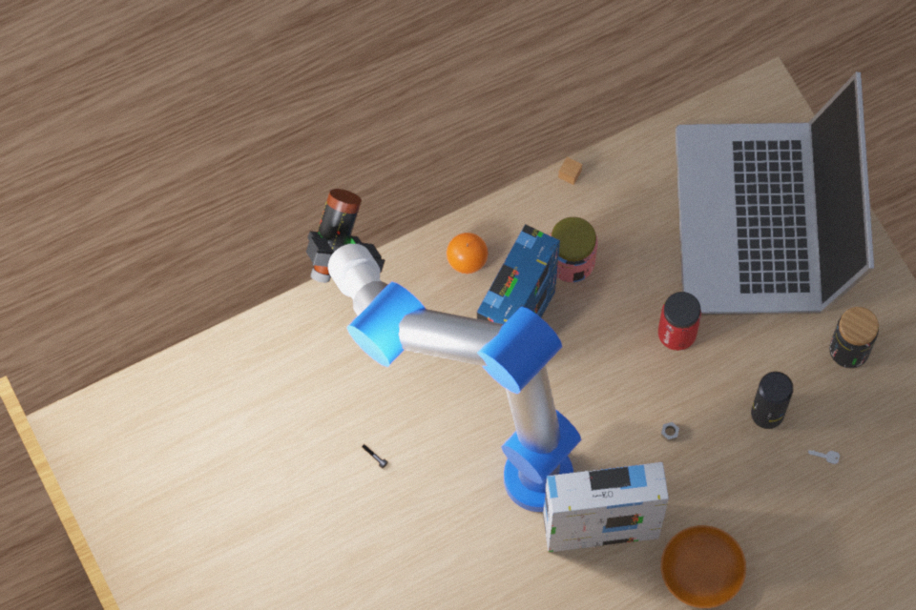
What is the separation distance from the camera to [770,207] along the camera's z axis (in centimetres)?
457.0

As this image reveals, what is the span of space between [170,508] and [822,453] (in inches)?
40.03

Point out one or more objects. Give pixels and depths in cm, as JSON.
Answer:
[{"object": "cube", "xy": [570, 171], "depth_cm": 457.4}, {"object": "bowl", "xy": [703, 566], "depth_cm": 437.5}]

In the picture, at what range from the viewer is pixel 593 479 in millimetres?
4196

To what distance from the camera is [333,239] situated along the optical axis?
420.5cm

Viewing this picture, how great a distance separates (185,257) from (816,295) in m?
1.303

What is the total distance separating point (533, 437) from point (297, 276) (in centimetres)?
118.7

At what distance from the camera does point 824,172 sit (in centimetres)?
453.5

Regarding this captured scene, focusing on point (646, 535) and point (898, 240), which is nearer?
point (646, 535)

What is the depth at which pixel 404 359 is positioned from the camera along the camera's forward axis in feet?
14.745

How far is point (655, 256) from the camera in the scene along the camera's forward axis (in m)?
4.554

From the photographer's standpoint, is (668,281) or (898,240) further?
(898,240)

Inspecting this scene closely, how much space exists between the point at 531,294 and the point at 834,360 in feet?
1.719

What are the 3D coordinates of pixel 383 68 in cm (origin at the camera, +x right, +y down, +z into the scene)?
(-14.2, -44.9, 538.8)

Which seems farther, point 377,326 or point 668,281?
point 668,281

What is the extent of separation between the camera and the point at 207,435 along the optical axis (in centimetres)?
445.2

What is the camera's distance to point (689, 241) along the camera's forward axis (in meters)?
4.550

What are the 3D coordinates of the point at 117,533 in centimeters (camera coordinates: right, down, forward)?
(-52.5, 35.3, 439.7)
